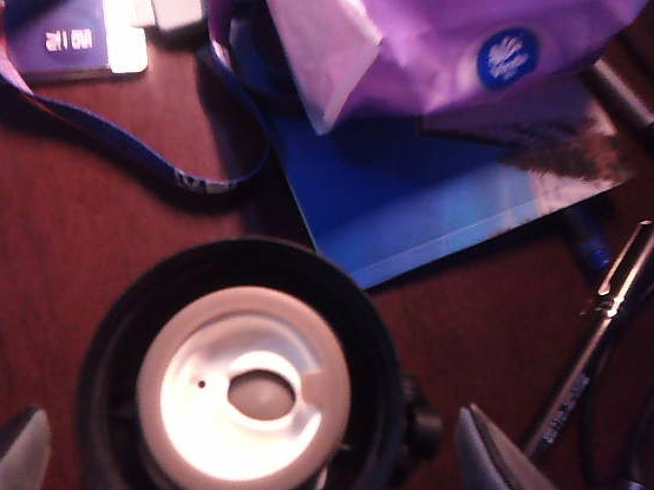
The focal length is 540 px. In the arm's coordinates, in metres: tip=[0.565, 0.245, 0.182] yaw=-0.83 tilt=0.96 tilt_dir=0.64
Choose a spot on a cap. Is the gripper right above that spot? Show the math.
Cap: pixel (244, 385)
Where the gripper would land: (252, 415)
Gap right in the picture ≈ -0.002 m
Gap up in the picture ≈ 0.006 m
Picture right, in the arm's axes = (cos(yaw), sin(yaw)) = (cos(-0.83), sin(-0.83)) = (0.675, -0.738)
Picture up, in the arm's axes = (-sin(yaw), cos(yaw)) = (0.738, 0.675)
Move = gap right · picture right + gap up · picture up = -0.002 · (0.675, -0.738) + 0.006 · (0.738, 0.675) = (0.003, 0.006) m
Target = tip + move = (0.565, 0.245) + (0.003, 0.006) = (0.568, 0.251) m
Distance to move = √(0.003² + 0.006²) = 0.007 m
Lined up (within 0.02 m)? 0.007 < 0.02, so yes
